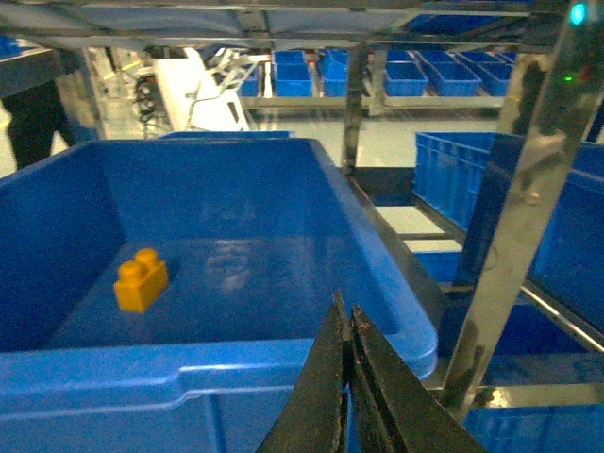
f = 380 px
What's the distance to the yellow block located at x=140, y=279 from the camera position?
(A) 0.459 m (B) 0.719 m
(A) 0.459 m
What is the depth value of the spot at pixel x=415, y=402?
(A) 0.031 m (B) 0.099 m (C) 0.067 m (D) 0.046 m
(C) 0.067 m
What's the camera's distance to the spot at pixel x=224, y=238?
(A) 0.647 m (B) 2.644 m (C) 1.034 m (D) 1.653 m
(A) 0.647 m
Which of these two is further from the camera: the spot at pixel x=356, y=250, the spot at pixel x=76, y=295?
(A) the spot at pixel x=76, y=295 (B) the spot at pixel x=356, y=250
(A) the spot at pixel x=76, y=295
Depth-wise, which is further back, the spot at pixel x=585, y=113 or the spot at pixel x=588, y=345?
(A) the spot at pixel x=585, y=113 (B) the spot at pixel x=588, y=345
(B) the spot at pixel x=588, y=345
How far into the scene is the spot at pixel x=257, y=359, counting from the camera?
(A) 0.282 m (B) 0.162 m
(B) 0.162 m
